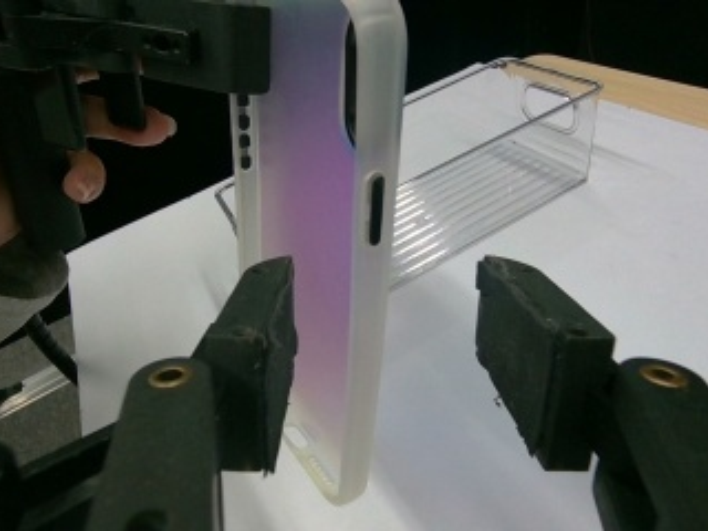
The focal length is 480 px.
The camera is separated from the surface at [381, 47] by 3.5 inches.
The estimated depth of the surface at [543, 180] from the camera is 14.7 inches.
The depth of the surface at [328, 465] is 5.8 inches.
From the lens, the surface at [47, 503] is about 2.4 inches away.
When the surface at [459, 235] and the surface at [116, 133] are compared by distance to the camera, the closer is the surface at [116, 133].
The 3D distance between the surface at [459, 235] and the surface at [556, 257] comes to 2.7 inches.
